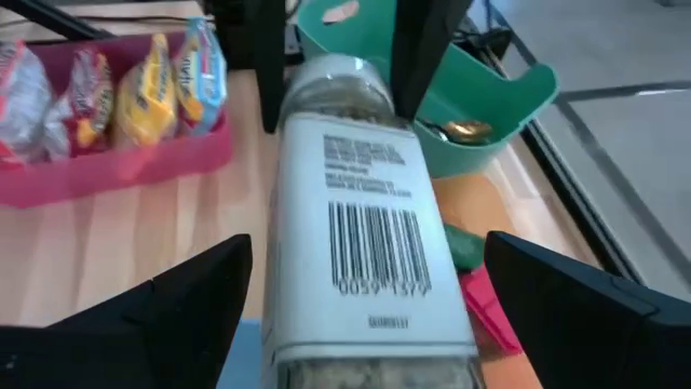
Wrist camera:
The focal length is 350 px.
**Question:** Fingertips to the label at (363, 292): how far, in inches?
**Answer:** 1.4

